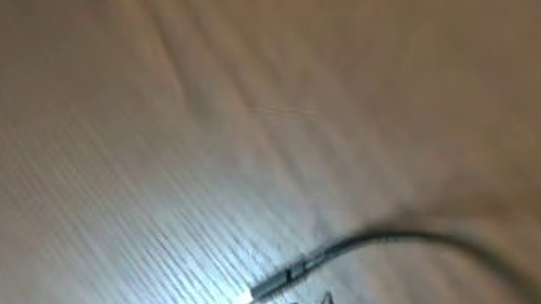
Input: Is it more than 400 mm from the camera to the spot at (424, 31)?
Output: No.
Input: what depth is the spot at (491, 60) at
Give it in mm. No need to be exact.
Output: 191
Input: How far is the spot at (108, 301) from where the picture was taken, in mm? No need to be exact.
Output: 242
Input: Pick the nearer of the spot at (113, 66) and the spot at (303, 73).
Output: spot at (303, 73)
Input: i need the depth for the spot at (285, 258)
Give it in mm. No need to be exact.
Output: 213
